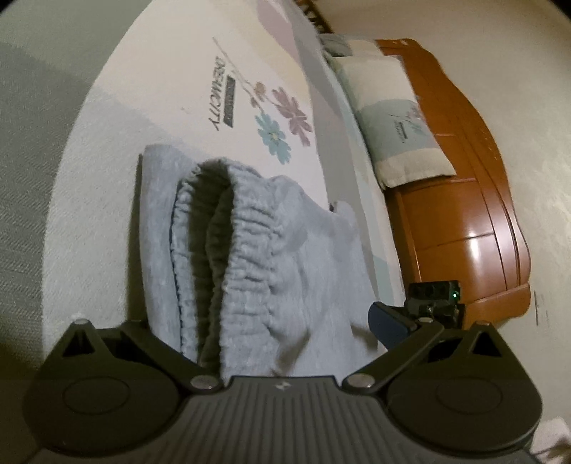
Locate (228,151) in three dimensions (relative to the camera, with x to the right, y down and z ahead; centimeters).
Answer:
(-4.3, -7.2, 20.2)

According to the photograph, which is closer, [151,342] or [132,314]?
[151,342]

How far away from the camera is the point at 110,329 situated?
0.266 feet

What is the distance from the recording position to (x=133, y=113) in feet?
0.398

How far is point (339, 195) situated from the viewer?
44.9cm

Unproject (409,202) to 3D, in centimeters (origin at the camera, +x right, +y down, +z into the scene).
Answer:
(53.2, -16.5, 102.5)

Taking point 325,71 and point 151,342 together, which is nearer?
point 151,342

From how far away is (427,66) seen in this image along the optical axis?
3.823 ft

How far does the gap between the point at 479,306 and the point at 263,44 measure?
3.603 feet

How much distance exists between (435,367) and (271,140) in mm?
268

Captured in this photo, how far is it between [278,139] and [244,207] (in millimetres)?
213

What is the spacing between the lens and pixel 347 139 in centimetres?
67.3

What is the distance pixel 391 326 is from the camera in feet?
0.365

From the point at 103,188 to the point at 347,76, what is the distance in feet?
3.733

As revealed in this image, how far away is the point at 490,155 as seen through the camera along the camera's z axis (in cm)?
95.5

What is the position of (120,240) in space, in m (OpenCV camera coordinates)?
(-0.074, -0.001, 0.105)

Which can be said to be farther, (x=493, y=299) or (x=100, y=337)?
(x=493, y=299)

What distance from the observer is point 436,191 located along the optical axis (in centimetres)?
98.5

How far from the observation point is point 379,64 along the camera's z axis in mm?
933

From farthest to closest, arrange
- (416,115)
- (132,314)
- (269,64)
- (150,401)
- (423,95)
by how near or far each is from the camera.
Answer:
(423,95) > (416,115) > (269,64) > (132,314) > (150,401)

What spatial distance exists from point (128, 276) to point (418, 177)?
3.496 feet

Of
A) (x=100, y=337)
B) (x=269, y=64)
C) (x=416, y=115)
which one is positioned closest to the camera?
(x=100, y=337)

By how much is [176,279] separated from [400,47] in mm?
1879
